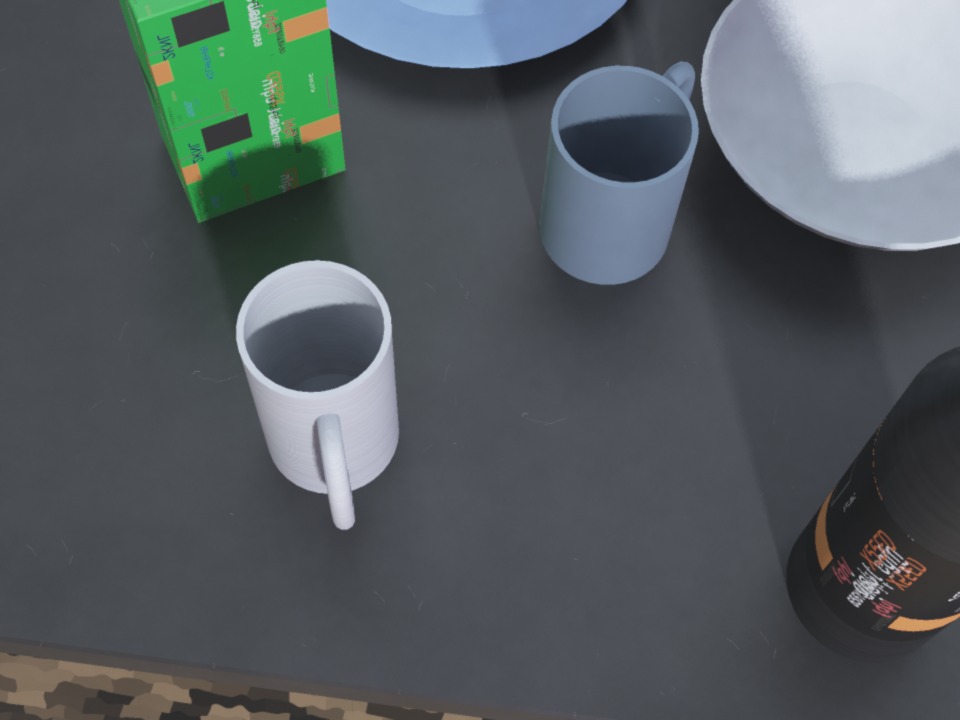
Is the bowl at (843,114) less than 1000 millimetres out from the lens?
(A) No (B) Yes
B
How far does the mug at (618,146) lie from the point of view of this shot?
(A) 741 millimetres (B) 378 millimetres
A
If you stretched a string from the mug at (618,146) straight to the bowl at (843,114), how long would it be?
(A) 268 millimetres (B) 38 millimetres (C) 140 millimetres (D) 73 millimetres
C
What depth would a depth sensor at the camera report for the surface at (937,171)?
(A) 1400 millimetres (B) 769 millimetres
B
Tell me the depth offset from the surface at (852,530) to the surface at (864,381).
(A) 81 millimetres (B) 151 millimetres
B
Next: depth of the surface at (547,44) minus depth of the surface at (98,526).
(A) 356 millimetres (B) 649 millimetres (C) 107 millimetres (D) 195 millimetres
C
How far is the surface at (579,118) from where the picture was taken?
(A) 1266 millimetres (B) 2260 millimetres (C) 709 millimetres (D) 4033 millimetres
C
